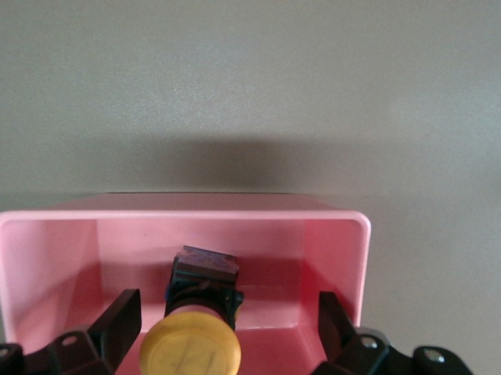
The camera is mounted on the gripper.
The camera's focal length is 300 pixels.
Query: How far should you strafe to line up with the yellow button located at (192, 343) (millimeters)?
Result: left: 12 millimeters
Query: teleop check: sideways distance from claw to the pink bin located at (70, 255)?
A) left: 82 millimeters B) right: 82 millimeters
Result: A) left: 82 millimeters
Query: How much up or down, in gripper terms, separates the jaws' aim from the pink bin located at (70, 255)?
A) down: 26 millimeters B) up: 26 millimeters
Result: B) up: 26 millimeters
Query: What depth does the camera see the pink bin located at (70, 255) at?
A) 154 millimeters B) 87 millimeters C) 270 millimeters
Result: A) 154 millimeters
